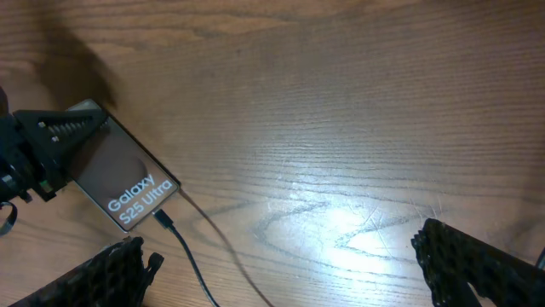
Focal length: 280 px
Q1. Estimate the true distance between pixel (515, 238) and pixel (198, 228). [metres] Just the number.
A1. 0.324

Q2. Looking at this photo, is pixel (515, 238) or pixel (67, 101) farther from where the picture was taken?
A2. pixel (67, 101)

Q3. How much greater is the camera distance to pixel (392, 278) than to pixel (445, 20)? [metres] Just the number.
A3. 0.069

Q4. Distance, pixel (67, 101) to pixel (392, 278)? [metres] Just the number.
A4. 0.448

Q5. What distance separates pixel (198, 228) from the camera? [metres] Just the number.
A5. 0.348

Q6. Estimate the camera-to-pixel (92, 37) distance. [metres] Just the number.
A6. 0.323

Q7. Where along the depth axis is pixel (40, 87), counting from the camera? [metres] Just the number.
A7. 0.370

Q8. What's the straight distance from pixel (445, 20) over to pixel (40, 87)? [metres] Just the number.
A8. 0.475

